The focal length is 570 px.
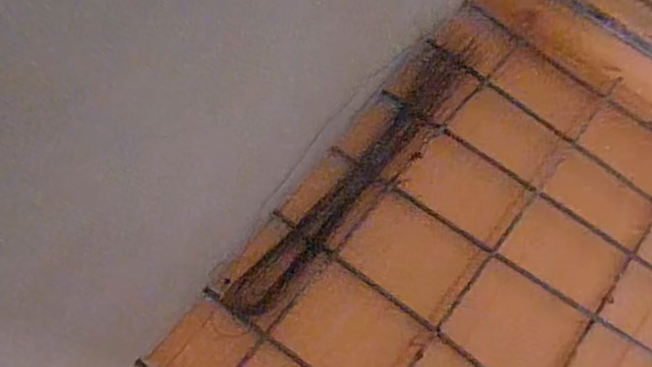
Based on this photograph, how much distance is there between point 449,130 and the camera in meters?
0.721

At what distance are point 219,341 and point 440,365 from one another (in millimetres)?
241

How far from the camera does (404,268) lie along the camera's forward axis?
2.170ft

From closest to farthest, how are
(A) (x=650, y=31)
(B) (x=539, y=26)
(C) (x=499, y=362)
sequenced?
(C) (x=499, y=362), (A) (x=650, y=31), (B) (x=539, y=26)

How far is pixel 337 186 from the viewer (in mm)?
693

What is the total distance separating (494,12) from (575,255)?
1.142 feet

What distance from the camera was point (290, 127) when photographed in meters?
0.705

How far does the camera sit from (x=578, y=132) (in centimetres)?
73.3

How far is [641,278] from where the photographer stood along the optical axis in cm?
65.9

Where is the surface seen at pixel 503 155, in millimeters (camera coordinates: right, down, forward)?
(224, -35, 725)

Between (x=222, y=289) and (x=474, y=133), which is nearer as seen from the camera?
(x=222, y=289)

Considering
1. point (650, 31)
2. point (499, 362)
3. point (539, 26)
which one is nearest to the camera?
point (499, 362)

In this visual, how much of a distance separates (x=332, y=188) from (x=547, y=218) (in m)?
0.257

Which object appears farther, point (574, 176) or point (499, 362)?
point (574, 176)

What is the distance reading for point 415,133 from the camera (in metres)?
0.717

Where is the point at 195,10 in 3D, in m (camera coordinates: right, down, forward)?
(-0.145, -0.193, 0.640)

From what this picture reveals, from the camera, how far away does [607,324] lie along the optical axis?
0.638m

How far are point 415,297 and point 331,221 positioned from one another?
5.12 inches

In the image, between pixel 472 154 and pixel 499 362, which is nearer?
pixel 499 362

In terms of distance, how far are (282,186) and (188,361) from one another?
0.730 ft

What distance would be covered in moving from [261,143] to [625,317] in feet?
1.541

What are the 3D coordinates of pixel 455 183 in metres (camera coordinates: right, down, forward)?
(0.158, 0.000, 0.699)

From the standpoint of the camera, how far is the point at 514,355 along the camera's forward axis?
0.626 meters
